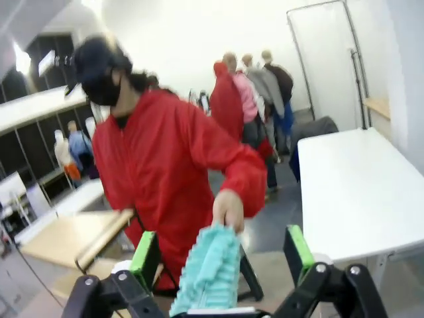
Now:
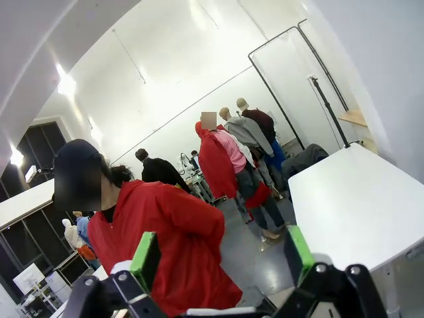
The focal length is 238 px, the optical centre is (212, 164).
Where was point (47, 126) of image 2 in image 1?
[60, 37]
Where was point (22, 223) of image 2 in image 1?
[14, 133]
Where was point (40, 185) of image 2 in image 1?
[41, 95]
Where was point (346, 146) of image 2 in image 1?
[363, 128]
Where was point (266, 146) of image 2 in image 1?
[279, 106]
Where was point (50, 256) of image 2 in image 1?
[36, 170]
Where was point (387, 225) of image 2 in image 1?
[395, 215]
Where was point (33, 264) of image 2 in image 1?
[17, 175]
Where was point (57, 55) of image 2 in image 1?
out of view
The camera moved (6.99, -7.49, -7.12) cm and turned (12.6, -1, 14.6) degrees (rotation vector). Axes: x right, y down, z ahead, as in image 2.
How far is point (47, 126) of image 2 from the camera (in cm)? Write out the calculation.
Match in image 1: (60, 37)
Lens distortion: too large to triangulate
Depth ≈ 614.9 cm
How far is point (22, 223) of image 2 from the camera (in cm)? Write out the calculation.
Match in image 1: (14, 133)
Lens distortion: too large to triangulate
Depth ≈ 532.6 cm
